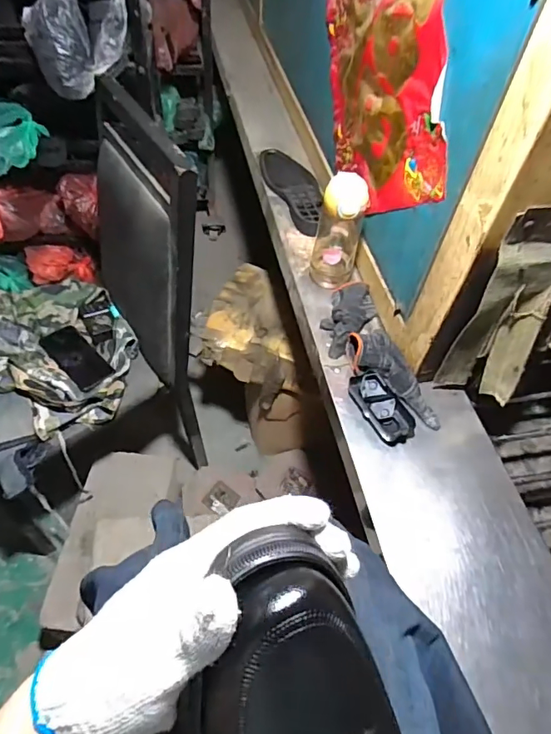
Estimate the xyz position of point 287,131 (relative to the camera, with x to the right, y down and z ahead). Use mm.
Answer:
(30, -583, 1184)

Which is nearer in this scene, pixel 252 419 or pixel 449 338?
pixel 449 338

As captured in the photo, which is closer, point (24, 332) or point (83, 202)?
point (24, 332)

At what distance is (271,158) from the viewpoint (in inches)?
42.09

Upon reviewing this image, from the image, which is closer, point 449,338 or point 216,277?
point 449,338

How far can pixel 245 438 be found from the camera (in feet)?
4.762

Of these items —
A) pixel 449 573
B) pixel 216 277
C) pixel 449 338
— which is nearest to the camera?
pixel 449 573

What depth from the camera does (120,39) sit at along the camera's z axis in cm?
97.6

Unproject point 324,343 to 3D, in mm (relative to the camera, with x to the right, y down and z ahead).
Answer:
(78, -38, 768)

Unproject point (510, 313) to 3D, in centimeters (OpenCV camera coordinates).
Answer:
(29.7, -6.8, 60.4)

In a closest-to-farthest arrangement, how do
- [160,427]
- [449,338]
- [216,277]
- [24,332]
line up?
[449,338], [24,332], [160,427], [216,277]

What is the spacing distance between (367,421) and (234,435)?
0.819 m

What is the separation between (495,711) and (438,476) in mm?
260

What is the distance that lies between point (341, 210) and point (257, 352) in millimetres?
446

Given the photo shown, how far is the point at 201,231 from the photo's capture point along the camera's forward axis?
1.953 metres

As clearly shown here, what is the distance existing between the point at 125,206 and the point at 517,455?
81.3 centimetres

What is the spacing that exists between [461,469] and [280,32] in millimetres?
1191

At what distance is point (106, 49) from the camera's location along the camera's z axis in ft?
3.180

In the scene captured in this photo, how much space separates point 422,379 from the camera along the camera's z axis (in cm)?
71.7

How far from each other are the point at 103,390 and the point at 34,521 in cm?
43.5

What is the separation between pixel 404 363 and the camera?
712 millimetres

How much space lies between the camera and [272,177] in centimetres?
103.3

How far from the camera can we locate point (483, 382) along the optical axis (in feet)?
2.284
